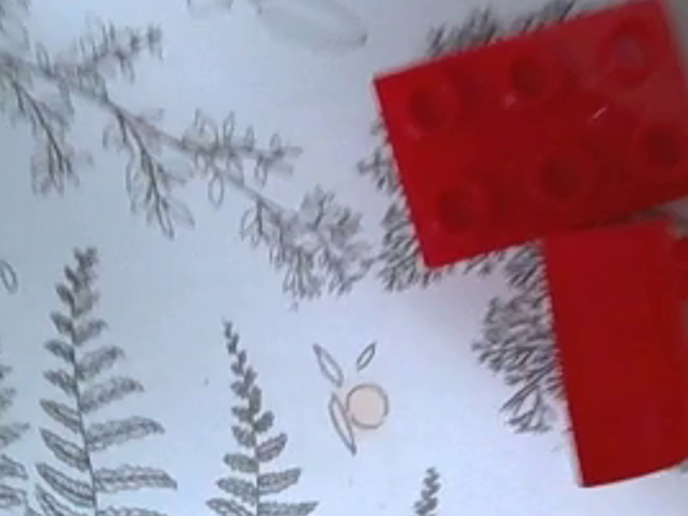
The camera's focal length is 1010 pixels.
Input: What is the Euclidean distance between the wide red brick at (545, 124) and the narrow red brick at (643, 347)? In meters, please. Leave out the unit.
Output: 0.037
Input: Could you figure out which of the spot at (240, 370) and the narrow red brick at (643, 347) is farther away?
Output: spot at (240, 370)
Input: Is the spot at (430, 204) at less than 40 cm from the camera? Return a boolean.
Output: True
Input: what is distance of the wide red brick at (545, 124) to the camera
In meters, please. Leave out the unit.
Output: 0.151
